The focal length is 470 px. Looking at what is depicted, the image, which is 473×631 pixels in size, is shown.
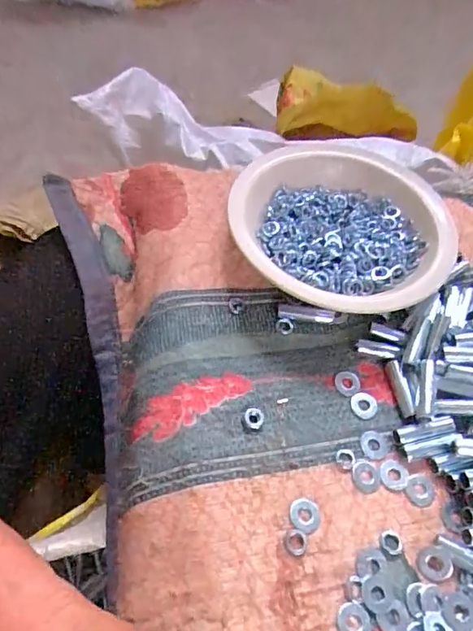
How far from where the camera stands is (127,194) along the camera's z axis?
1.368 ft

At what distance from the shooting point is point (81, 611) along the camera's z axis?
20.2cm

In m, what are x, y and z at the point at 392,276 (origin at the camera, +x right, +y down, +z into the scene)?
(0.115, -0.029, 0.347)

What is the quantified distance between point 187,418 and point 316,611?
0.130m

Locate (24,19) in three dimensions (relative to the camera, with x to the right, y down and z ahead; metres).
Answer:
(-0.475, -0.663, 1.055)

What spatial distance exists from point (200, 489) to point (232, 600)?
60mm

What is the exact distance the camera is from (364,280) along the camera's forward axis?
1.120 ft

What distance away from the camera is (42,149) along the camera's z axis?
52.36 inches

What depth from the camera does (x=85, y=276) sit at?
36.9cm

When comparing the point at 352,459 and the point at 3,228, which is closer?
the point at 352,459

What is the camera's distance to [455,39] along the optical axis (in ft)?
3.631

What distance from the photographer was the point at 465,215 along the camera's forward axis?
424 millimetres

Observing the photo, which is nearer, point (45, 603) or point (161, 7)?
point (45, 603)

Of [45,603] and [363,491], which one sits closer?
[45,603]

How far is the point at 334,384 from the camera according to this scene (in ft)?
1.099

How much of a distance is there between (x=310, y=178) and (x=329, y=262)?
88 mm

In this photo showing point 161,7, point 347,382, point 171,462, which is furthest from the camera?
point 161,7

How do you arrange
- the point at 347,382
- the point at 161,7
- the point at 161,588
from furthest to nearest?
the point at 161,7, the point at 347,382, the point at 161,588

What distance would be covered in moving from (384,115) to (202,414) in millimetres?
932

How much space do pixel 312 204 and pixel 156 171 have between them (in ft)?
0.470

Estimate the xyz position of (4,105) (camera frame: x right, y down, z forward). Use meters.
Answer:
(-0.612, -0.554, 1.241)

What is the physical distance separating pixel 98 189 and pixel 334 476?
0.299 metres

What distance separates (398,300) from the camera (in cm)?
31.6
